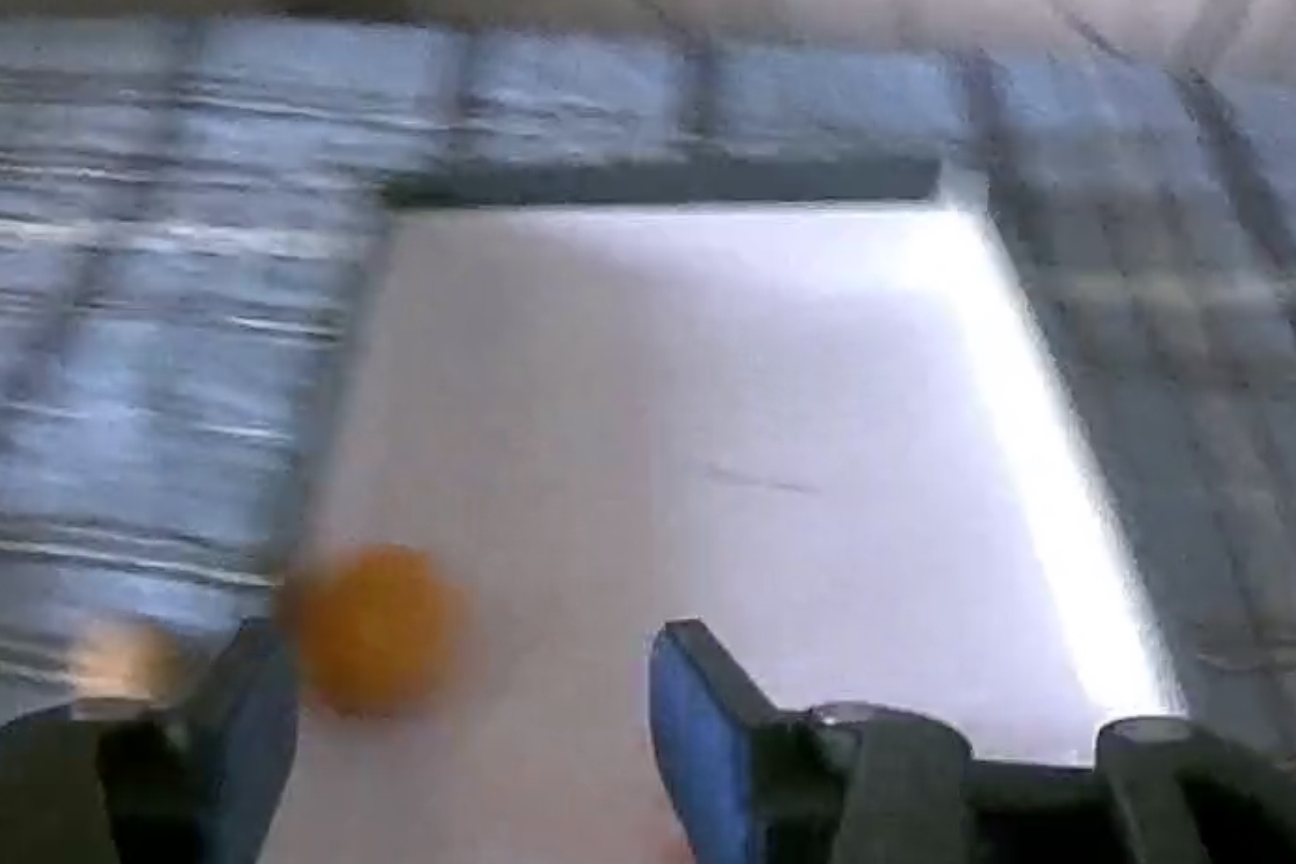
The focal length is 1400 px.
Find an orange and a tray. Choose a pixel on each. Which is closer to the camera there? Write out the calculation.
Orange: at (378, 625), depth ≈ 27.2 cm
Tray: at (666, 184), depth ≈ 39.2 cm
Compare the depths: 27.2 < 39.2
Answer: orange
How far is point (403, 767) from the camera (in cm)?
26.9
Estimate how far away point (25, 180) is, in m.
0.49
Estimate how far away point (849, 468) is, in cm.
33.3
